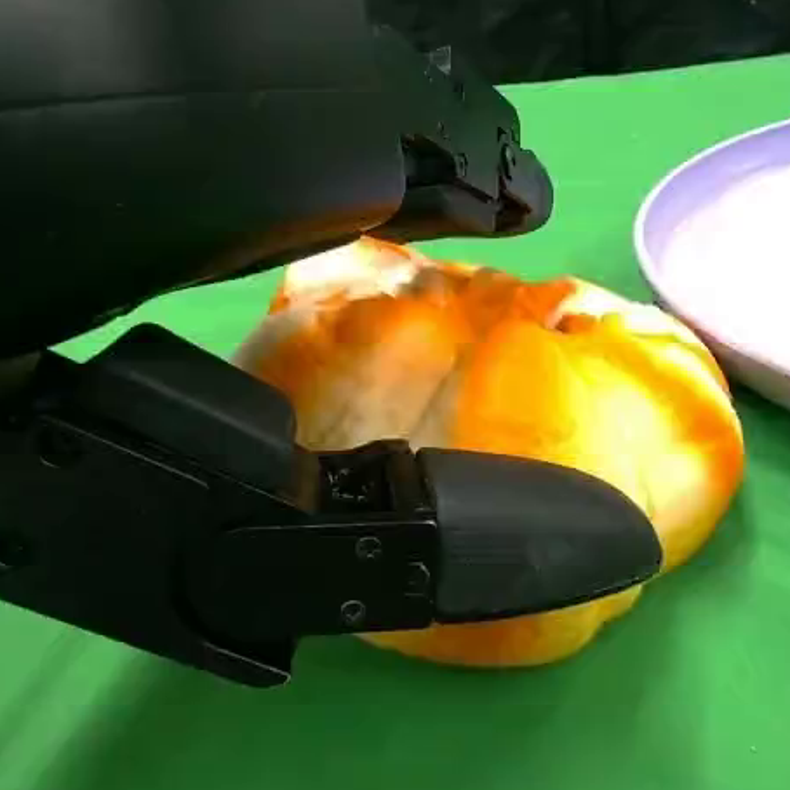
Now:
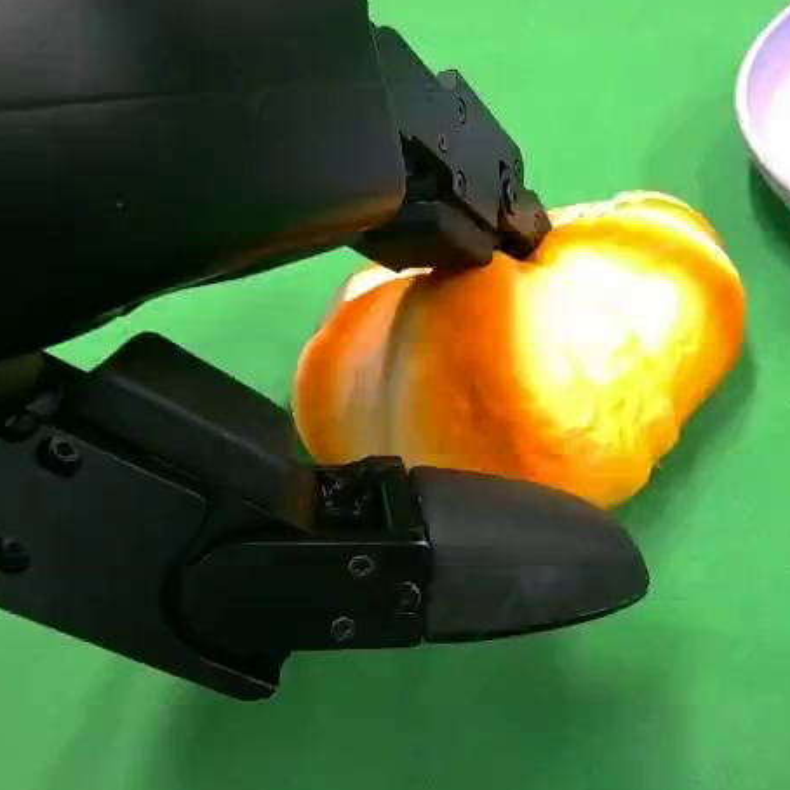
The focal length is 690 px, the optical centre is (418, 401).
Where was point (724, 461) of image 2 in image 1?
hidden
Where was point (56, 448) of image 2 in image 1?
on the gripper
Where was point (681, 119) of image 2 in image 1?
[590, 258]
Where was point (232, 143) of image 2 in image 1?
on the gripper
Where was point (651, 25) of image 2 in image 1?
[576, 180]
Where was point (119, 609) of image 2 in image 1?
on the gripper
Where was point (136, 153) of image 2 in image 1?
on the gripper
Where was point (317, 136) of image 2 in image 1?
on the gripper
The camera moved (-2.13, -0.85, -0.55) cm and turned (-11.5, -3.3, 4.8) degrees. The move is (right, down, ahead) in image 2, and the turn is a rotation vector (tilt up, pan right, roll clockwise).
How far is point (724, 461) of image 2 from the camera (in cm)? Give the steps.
Same point in image 1: hidden, so can't triangulate
Depth ≈ 14.5 cm
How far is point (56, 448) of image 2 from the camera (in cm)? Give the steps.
Same point in image 1: it moves with the camera, so can't triangulate
Depth ≈ 7.5 cm
